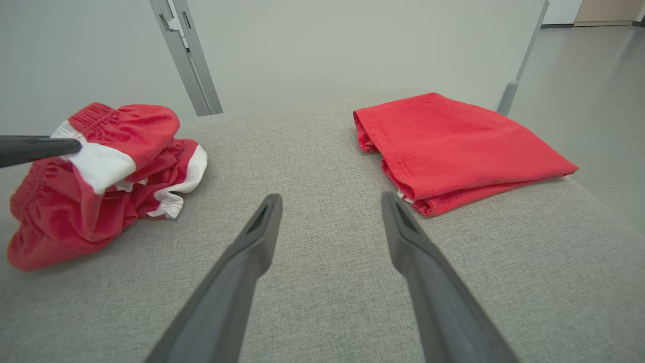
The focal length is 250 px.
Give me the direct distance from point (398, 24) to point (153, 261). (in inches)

29.6

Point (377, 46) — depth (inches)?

27.1

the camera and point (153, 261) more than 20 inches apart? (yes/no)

No.

